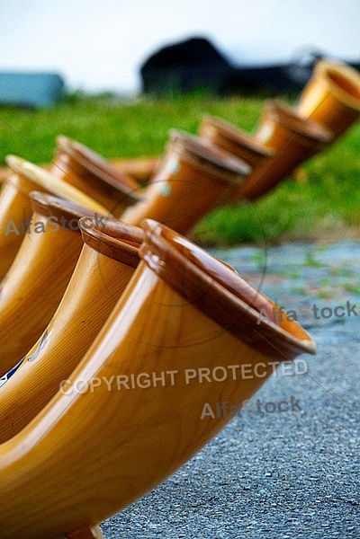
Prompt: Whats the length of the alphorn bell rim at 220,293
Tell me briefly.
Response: 0.21 m.

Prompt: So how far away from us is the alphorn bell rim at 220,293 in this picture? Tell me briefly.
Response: Depth: 1.23 m.

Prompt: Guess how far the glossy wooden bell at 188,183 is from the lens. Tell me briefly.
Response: I'd estimate 2.21 m.

